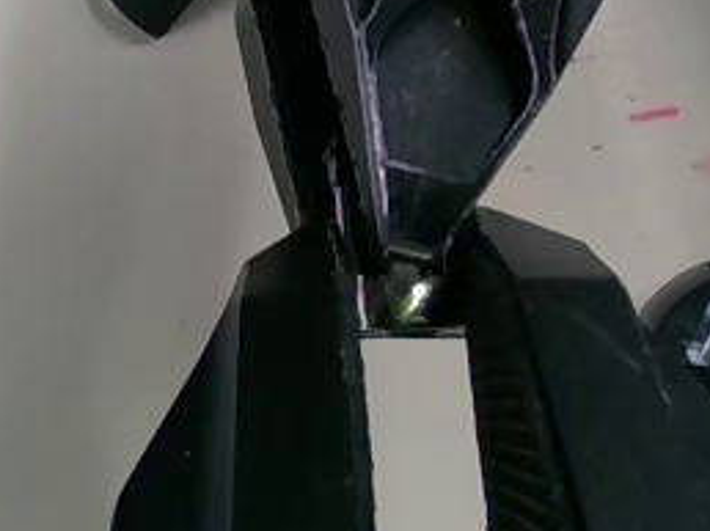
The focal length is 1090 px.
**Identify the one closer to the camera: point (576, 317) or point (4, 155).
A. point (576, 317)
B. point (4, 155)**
A

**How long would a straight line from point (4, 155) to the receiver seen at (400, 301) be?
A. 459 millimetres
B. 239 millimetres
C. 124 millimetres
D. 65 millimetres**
B

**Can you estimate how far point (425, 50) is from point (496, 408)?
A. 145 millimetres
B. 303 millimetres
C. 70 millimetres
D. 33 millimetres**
D

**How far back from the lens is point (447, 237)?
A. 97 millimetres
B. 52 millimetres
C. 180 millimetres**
A

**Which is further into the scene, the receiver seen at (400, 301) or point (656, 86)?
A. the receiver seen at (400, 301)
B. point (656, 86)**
B

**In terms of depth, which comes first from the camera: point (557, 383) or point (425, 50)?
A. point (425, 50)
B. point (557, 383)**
B

